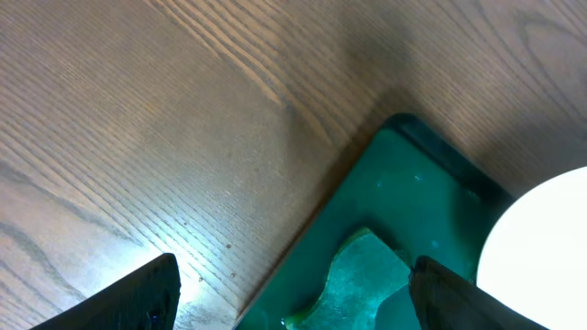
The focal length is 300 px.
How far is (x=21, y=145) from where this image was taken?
10.24 inches

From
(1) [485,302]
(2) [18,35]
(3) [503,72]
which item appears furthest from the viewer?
(3) [503,72]

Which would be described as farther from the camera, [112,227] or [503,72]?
[503,72]

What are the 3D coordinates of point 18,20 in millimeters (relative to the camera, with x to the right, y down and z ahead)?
(-249, -130, 266)

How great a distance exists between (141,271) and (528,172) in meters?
0.386

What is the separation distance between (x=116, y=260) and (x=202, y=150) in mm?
124

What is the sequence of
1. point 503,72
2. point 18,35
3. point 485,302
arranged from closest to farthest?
point 485,302
point 18,35
point 503,72

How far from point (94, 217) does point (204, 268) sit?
0.107m

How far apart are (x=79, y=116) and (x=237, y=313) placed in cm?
23.1

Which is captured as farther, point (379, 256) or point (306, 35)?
point (306, 35)

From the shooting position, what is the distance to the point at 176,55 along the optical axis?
0.282m

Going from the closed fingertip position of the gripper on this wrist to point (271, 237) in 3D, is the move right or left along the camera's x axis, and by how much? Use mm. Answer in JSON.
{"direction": "left", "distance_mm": 23}

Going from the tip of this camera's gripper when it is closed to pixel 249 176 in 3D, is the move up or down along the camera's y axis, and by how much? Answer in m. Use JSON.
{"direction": "up", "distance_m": 0.023}

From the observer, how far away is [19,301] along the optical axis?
25.4 centimetres

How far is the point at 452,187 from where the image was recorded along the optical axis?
0.309m

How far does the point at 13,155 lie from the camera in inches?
10.20

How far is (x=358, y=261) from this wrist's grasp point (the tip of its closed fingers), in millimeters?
186

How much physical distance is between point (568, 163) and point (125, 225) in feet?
1.537

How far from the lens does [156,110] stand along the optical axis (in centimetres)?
27.7

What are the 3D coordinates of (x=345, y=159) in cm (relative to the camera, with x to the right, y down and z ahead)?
(4.9, -0.7, 29.8)

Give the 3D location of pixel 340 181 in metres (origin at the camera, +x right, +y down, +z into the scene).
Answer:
(0.044, 0.015, 0.296)

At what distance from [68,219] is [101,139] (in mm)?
76

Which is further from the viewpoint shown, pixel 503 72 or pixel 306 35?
pixel 503 72

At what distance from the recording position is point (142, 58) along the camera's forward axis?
0.278m

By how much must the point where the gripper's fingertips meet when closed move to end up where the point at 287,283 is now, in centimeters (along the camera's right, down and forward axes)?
(-0.7, 7.8, 18.6)

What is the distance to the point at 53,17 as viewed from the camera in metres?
0.269

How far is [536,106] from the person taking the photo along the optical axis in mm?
330
